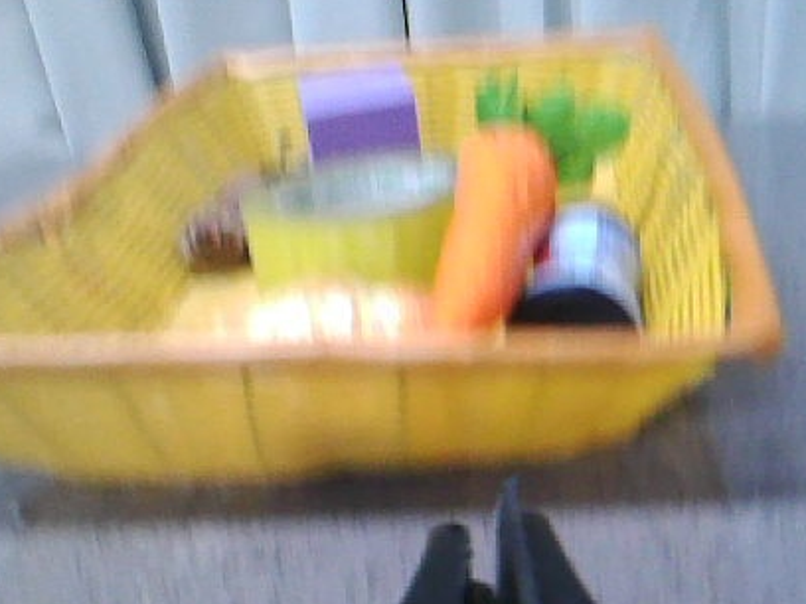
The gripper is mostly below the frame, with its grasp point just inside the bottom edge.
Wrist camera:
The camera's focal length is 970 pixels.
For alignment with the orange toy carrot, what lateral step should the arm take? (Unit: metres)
0.006 to the right
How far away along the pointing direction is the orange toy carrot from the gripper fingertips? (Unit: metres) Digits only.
0.250
